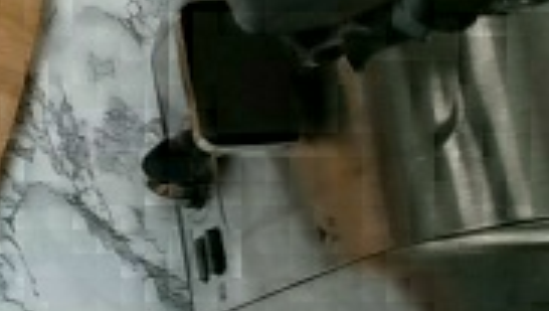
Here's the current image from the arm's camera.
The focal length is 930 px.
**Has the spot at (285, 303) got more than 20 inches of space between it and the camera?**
no

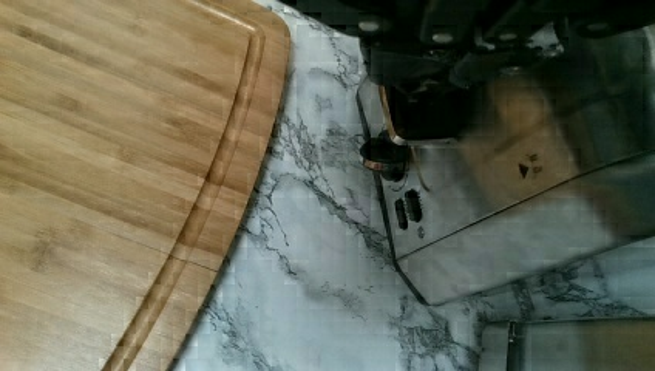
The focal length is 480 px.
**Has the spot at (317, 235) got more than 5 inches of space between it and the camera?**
yes

